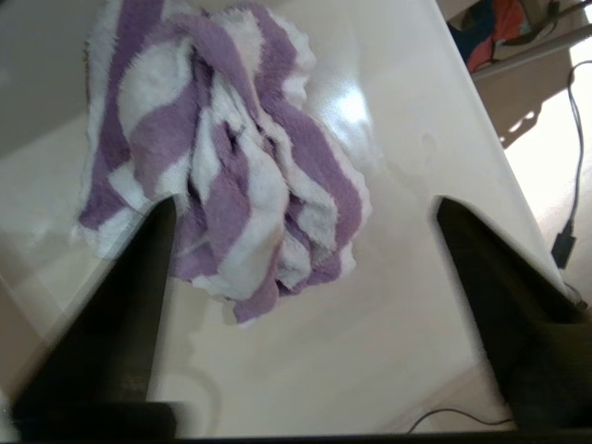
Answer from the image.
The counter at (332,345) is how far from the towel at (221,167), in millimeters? 181
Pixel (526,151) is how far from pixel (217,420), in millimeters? 1174
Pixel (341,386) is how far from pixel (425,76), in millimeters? 251
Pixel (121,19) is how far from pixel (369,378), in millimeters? 317
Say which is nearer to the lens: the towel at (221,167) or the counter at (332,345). towel
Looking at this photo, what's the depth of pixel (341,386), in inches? 12.6
